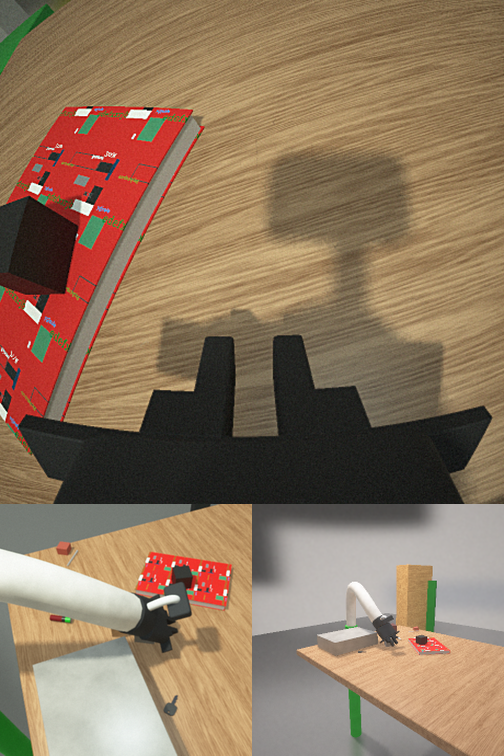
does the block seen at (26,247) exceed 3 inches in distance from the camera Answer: Yes
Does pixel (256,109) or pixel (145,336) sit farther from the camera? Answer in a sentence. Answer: The more distant is pixel (256,109).
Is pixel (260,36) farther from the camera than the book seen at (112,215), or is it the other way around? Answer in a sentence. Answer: Pixel (260,36) is further away.
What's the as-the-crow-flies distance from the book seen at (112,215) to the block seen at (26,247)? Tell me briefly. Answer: About 1.9 inches apart.
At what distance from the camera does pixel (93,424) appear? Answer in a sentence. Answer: The depth is 5.9 inches.
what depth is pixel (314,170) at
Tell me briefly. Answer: Maybe 6.3 inches.
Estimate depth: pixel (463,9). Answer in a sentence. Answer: Pixel (463,9) sits about 6.7 inches away.
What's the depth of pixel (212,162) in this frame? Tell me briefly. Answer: 7.2 inches.
